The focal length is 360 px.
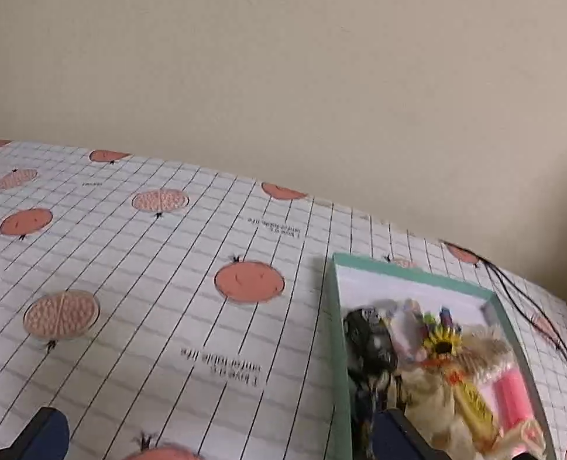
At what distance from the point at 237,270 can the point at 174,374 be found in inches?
5.49

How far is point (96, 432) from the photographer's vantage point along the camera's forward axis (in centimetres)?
19.0

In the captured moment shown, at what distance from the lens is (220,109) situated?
0.555m

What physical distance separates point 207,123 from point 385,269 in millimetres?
367

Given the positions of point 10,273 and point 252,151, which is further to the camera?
point 252,151

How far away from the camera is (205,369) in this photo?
257mm

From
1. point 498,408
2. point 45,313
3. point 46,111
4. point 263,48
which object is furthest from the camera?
point 46,111

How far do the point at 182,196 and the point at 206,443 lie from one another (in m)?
0.331

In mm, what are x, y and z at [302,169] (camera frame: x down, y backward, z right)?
(-98, -576, 32)

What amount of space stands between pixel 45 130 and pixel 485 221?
0.856 metres

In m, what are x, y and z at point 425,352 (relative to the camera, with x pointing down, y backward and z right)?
(0.106, -0.305, 0.137)

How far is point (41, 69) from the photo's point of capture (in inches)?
21.94

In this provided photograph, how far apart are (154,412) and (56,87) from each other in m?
0.659

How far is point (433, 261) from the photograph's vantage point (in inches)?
18.55

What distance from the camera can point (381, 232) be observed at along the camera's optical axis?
1.616ft

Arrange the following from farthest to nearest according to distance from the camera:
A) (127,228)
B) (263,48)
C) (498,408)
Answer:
(263,48) → (127,228) → (498,408)

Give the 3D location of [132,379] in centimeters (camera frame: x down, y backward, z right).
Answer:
(11.0, -23.3, -11.1)

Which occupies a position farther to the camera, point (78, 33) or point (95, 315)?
point (78, 33)

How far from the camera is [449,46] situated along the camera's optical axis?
442 millimetres

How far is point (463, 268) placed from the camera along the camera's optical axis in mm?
479

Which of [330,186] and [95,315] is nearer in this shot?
[95,315]

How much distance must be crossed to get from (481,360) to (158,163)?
50.3 centimetres

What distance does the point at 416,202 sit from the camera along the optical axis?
564mm
